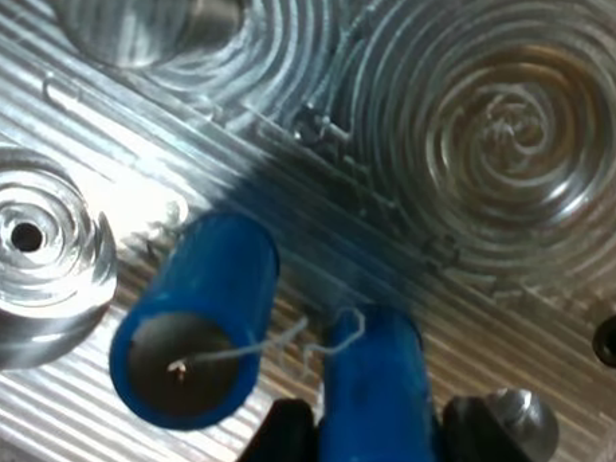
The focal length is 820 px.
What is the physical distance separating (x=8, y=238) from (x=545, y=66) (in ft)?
0.33

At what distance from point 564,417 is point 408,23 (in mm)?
79

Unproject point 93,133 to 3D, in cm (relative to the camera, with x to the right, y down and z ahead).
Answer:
(-3.7, -1.7, 14.3)

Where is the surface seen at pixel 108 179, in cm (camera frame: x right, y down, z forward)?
(-3.5, -0.9, 14.5)

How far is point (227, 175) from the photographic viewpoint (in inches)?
5.69

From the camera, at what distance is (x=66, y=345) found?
0.15 m

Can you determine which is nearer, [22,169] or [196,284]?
[196,284]

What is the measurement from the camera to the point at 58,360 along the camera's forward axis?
152 mm

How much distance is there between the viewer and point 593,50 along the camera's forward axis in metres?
0.14

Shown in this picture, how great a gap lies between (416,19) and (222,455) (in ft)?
0.29

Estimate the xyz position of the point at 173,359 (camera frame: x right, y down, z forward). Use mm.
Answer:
(-16, 16, 101)

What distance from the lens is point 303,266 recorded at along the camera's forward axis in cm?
14.8

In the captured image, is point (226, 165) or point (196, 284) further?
point (226, 165)

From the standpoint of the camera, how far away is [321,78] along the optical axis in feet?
0.46

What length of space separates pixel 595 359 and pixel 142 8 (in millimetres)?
105

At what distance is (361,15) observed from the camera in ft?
0.45

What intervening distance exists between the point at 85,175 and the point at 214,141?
0.02m

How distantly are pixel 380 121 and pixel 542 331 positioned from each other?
0.161 feet

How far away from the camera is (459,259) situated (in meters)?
0.15

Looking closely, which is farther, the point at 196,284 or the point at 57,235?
the point at 57,235

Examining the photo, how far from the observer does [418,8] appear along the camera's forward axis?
0.14 m
